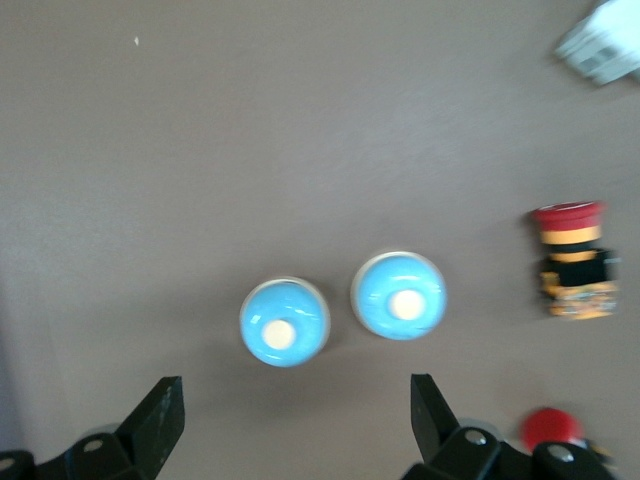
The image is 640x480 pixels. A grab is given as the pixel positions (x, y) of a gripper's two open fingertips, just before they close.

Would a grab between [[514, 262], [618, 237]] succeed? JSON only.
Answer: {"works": true}

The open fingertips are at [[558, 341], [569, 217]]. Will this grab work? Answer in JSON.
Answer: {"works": false, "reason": "finger_hits_object"}

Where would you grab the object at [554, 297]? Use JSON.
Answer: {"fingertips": [[520, 273], [614, 247]]}

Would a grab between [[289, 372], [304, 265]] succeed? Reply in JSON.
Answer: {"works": true}

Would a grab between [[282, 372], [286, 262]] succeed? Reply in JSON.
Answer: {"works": true}

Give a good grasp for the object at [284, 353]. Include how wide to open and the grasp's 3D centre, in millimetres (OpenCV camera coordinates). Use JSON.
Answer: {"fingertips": [[237, 292], [336, 344]], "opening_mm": 81, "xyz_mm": [-26, 55, 280]}

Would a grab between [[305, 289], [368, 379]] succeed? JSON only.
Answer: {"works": false, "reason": "misses"}

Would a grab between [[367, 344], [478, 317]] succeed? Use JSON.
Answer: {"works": false, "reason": "slips"}

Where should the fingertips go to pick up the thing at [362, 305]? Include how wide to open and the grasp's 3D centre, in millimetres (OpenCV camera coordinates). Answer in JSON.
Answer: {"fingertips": [[349, 325], [442, 261]], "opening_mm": 80, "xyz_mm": [52, 37, 276]}

